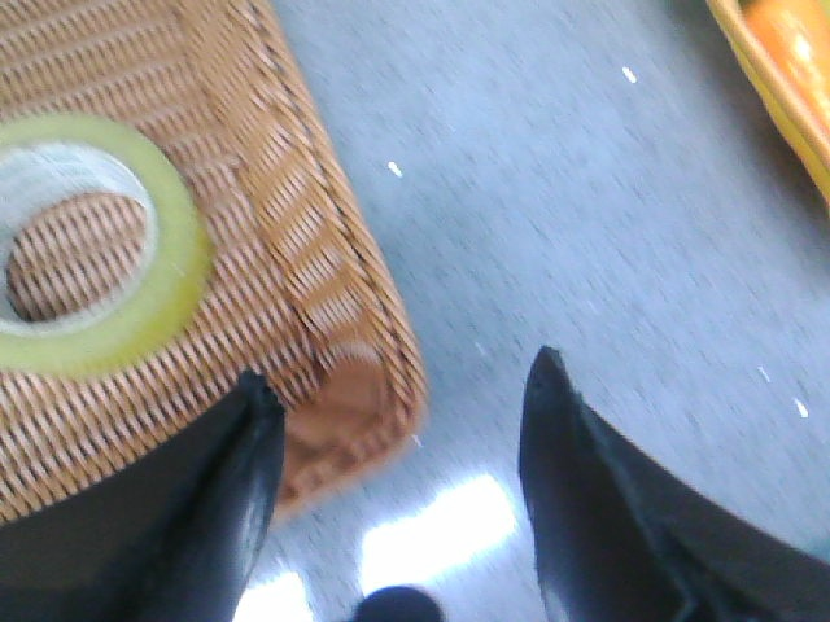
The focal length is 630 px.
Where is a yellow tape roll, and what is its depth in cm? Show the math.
Pixel: (56, 156)
Edge pixels: (105, 119), (105, 372)
Apparent size = 372 - 119 = 253 px
Real size ~ 11.1 cm
Depth = focal length * real size / apparent size = 630 * 11.1 / 253 = 27.6 cm
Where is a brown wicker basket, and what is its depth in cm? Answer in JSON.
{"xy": [301, 307], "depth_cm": 31.2}
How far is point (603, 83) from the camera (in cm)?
38.0
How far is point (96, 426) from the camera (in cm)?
29.4
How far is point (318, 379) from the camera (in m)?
0.307
